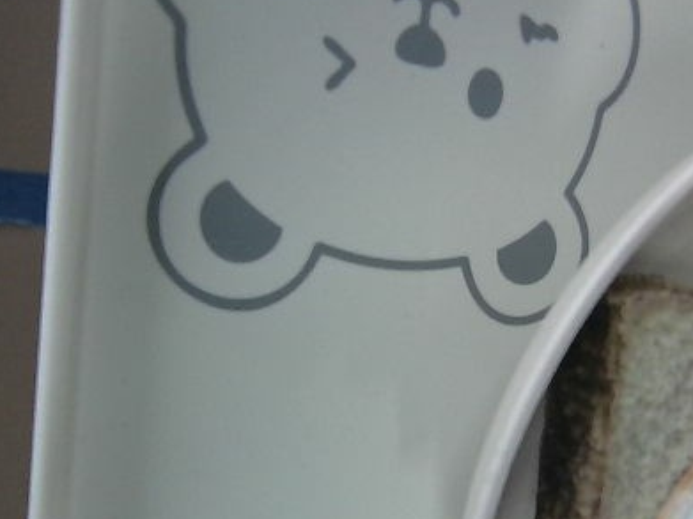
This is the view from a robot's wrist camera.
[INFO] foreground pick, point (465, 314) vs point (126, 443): point (126, 443)
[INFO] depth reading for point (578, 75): 19.9 centimeters
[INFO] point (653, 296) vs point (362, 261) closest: point (653, 296)
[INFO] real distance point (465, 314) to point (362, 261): 3.0 centimeters
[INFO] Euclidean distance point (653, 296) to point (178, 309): 9.3 centimeters
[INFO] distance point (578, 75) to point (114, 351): 12.4 centimeters
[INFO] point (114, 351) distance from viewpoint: 16.3 centimeters
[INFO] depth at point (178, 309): 16.7 centimeters
